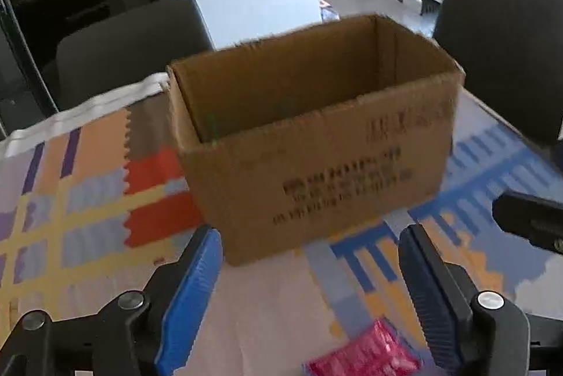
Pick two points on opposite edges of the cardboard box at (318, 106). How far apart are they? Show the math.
Physical size ~ 20.3 cm
Edge pixels: (296, 31), (354, 225)
Size in pixels = sqrt((354 - 296)**2 + (225 - 31)**2) = 202 px
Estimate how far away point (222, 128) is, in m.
0.388
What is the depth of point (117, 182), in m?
0.434
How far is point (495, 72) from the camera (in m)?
0.741
